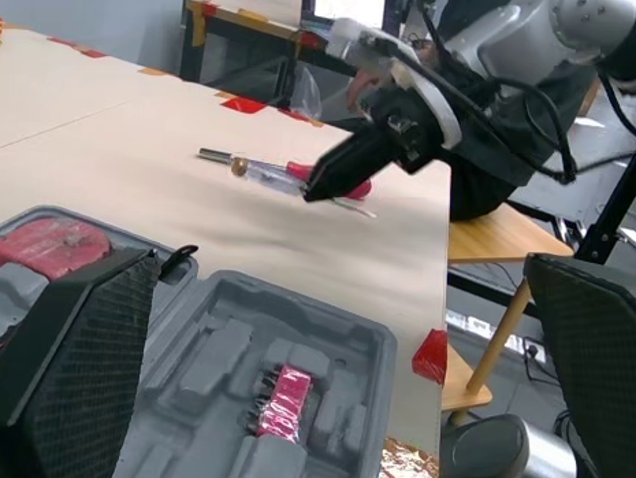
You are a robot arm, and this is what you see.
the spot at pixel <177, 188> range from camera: 46.4 centimetres
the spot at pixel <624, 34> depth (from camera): 37.1 centimetres
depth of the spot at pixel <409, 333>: 37.2 centimetres
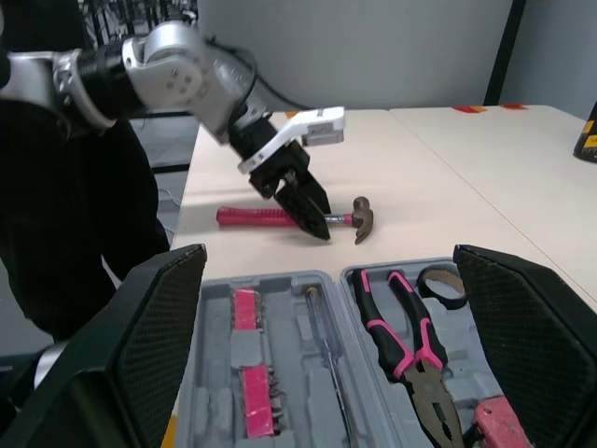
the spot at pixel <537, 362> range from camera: 6.8 centimetres
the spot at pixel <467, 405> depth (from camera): 22.9 centimetres
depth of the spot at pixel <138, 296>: 6.9 centimetres
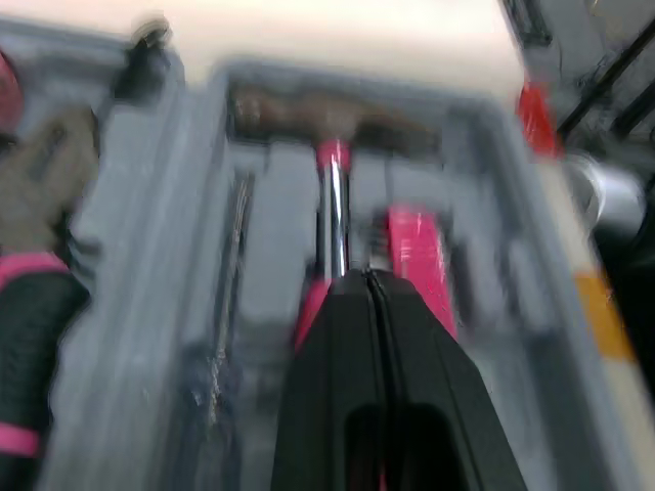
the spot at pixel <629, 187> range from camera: 27.7 centimetres
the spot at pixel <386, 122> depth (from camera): 15.7 centimetres
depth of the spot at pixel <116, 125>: 13.5 centimetres
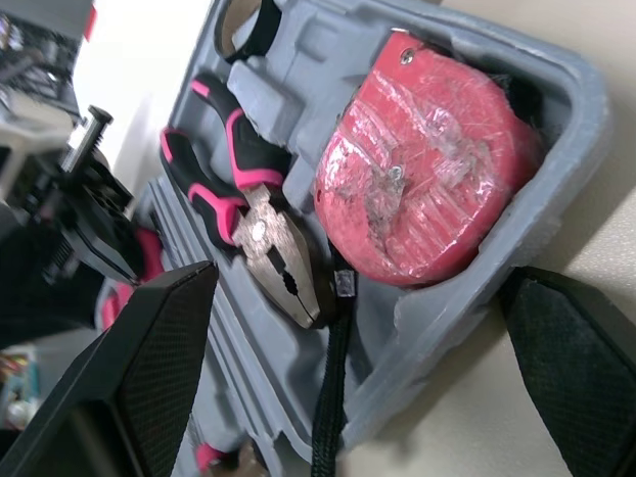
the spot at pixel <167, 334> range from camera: 7.1 centimetres
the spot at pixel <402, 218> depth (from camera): 9.2 centimetres
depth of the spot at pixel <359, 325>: 11.6 centimetres
